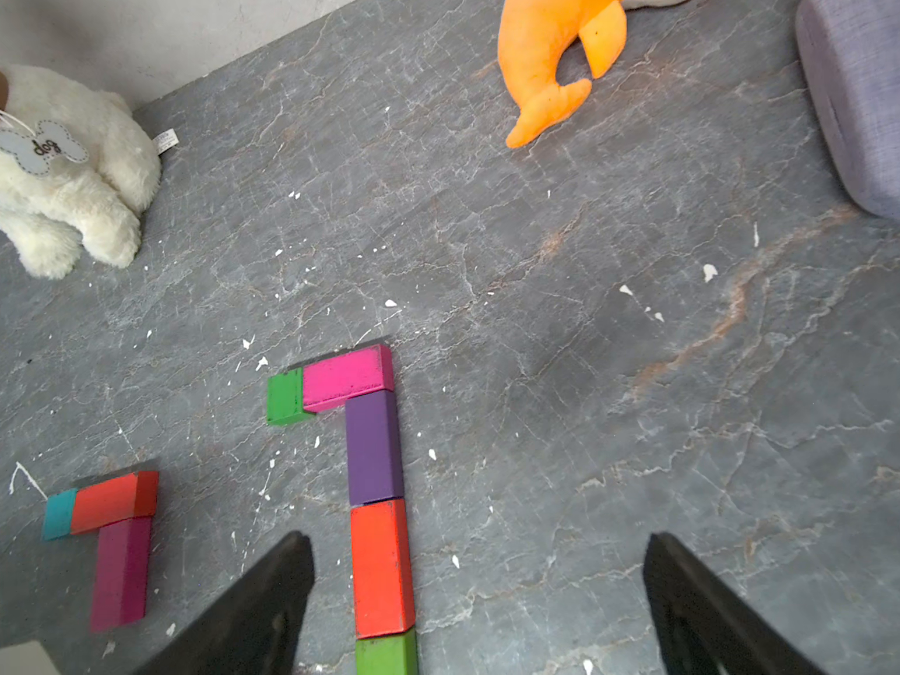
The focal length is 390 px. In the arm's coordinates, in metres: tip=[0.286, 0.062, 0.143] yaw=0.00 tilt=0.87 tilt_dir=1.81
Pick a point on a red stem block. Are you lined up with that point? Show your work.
Red stem block: at (381, 566)
Where the gripper would land if lowered vertically: (551, 516)
Error right in the picture ~ -0.093 m
Error up in the picture ~ -0.025 m
Picture right, in the arm's axes = (cos(yaw), sin(yaw)) = (cos(0.00), sin(0.00)) = (1.000, 0.000)
Picture up, in the arm's axes = (-sin(yaw), cos(yaw)) = (0.000, 1.000)
Move = error right * picture right + error up * picture up = -0.093 * (1.000, 0.000) + (-0.025) * (0.000, 1.000) = (-0.093, -0.025) m
Target = tip + move = (0.286, 0.062) + (-0.093, -0.025) = (0.193, 0.037) m
Length of the move = sqrt((-0.093)**2 + (-0.025)**2) = 0.096 m
Lined up (within 0.02 m)? 0.096 >= 0.02, so no
